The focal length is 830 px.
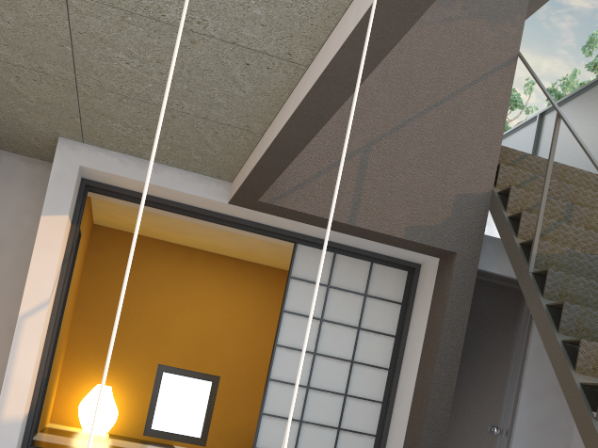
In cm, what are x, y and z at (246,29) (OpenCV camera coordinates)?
(-20, -74, 340)

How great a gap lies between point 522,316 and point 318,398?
1.67 meters

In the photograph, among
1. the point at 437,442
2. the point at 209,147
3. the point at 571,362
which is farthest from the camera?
the point at 437,442

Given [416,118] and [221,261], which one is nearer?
[416,118]

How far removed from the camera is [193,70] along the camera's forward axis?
3936mm

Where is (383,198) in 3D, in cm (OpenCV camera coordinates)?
(57, -17, 568)

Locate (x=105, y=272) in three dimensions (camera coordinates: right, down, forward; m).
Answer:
(-1.98, 0.50, 8.60)

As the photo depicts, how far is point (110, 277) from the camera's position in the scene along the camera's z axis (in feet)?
28.2

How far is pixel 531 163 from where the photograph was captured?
626cm

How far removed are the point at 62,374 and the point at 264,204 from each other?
3.86 metres

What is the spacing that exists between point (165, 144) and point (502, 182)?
235 cm

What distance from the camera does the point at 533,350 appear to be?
6083 mm

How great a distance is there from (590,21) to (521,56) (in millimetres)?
14548

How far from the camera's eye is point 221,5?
325cm

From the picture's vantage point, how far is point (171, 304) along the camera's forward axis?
8.69 m

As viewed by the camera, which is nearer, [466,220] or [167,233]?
[466,220]

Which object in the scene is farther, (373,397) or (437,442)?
(373,397)

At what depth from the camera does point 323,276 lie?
6305 millimetres

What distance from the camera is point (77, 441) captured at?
6834mm

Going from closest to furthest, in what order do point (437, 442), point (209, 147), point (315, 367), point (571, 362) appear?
point (571, 362) → point (209, 147) → point (437, 442) → point (315, 367)

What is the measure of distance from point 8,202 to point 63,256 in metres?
0.76

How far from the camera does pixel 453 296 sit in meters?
5.68

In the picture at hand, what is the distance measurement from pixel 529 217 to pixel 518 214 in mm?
85
